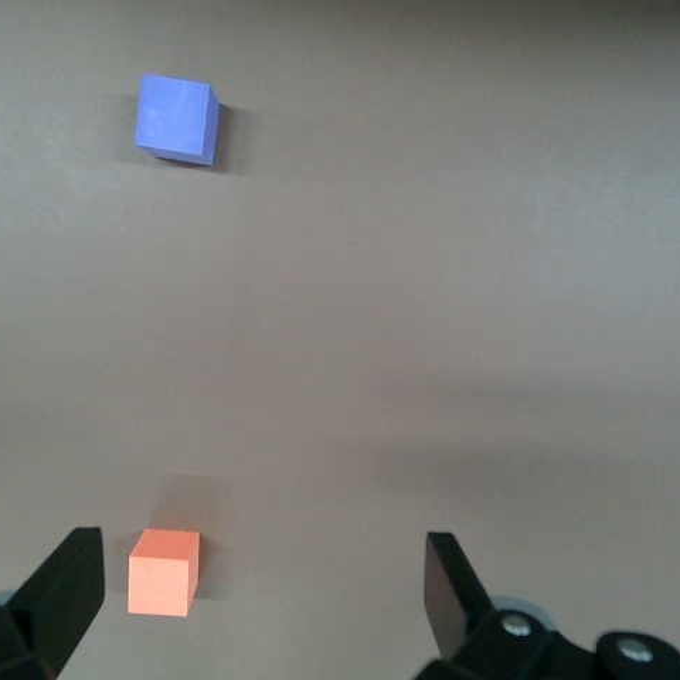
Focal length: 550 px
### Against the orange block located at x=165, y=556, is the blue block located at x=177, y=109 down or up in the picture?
up

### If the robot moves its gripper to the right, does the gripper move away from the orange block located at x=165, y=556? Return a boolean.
true

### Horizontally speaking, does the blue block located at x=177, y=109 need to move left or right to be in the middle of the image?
right

